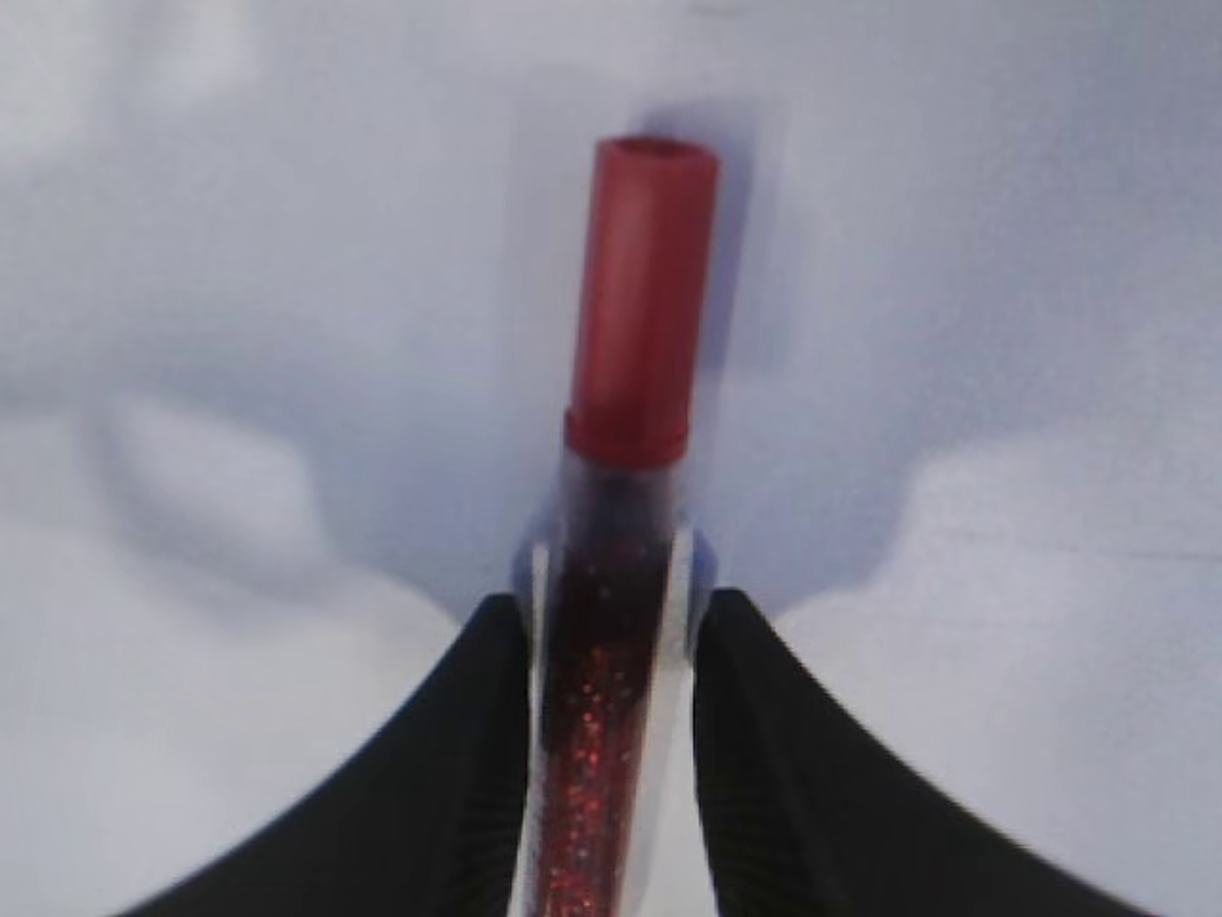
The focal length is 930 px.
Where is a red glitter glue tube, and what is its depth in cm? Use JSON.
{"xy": [655, 186], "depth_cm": 8.7}
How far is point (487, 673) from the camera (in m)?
0.095
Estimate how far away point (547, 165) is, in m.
0.097
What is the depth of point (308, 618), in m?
0.127
